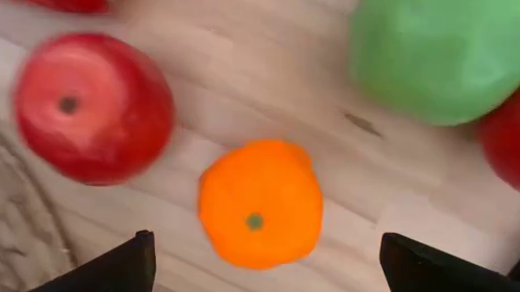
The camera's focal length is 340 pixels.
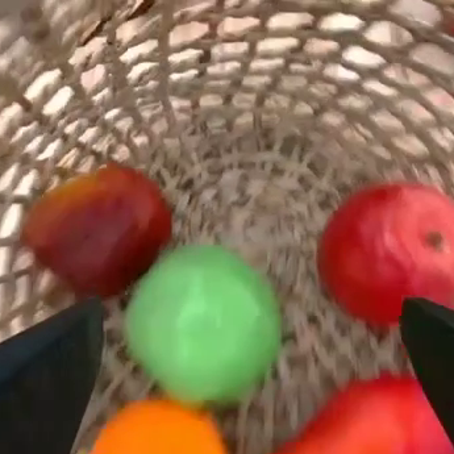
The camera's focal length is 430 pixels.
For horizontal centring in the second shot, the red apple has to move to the left.
